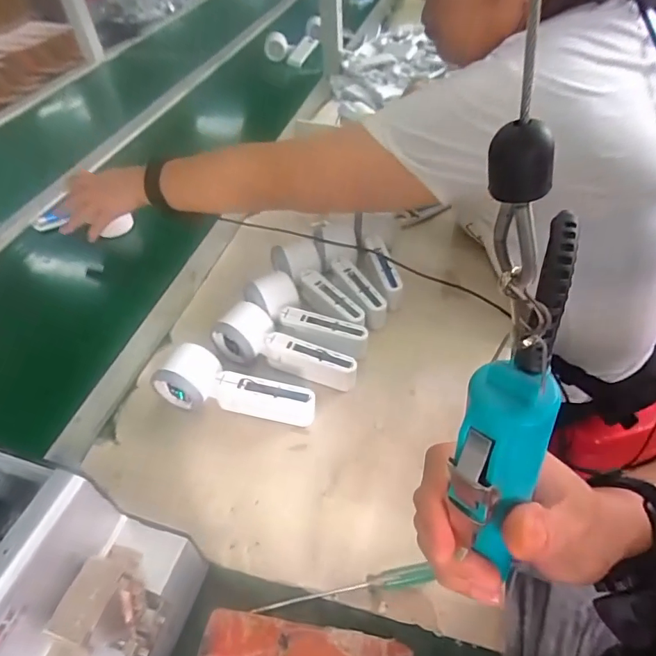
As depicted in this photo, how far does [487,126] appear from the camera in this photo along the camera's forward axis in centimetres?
46.6

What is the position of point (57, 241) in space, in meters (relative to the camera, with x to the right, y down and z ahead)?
(-0.431, -0.138, 0.733)

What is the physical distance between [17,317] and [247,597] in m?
0.650

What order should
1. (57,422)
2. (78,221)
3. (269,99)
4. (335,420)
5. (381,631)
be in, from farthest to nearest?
(269,99), (57,422), (78,221), (335,420), (381,631)

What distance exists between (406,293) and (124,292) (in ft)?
1.659

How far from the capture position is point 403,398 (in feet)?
1.588

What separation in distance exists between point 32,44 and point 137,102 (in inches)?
13.08

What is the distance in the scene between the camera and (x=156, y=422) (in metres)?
0.480

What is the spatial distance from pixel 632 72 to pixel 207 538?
0.611 metres

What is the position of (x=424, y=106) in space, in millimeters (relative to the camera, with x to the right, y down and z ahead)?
(99, -228, 475)

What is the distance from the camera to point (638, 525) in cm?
27.3

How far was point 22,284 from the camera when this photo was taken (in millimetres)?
753

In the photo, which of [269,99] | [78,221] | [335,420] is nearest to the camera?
[335,420]

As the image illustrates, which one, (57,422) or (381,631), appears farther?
(57,422)

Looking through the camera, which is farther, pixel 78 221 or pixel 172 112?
pixel 172 112

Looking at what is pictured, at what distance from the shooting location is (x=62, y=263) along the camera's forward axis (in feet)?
2.470

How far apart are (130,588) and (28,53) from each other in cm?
137.7

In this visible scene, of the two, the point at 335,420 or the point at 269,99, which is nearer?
the point at 335,420

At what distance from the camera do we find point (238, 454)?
0.454 metres

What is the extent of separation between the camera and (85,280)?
77.7 cm

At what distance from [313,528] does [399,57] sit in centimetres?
98.3

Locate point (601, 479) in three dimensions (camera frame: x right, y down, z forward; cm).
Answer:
(17.9, 9.9, 30.2)

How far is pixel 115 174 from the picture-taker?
0.645 metres
